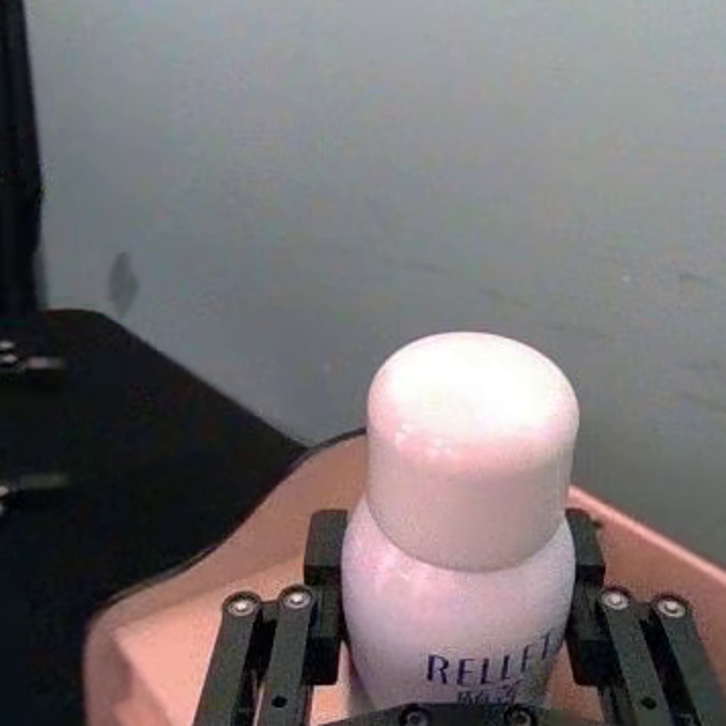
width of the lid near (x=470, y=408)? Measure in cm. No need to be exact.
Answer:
~3 cm
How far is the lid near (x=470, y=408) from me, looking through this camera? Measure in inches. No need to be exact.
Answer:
~5 in
